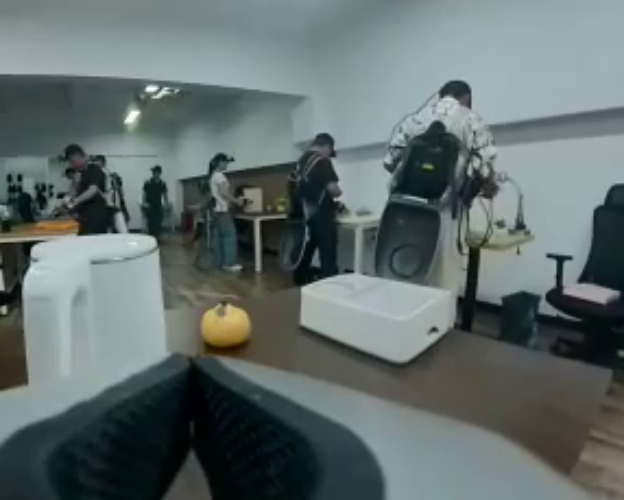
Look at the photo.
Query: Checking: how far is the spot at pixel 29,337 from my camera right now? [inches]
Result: 6.7
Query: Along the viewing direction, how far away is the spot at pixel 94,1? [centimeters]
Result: 189.1
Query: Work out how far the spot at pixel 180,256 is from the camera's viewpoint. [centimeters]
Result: 469.6
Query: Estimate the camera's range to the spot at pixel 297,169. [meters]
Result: 2.879
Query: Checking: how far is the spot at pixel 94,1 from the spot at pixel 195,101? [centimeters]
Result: 291.4
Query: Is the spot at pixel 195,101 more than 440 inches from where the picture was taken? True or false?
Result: False.
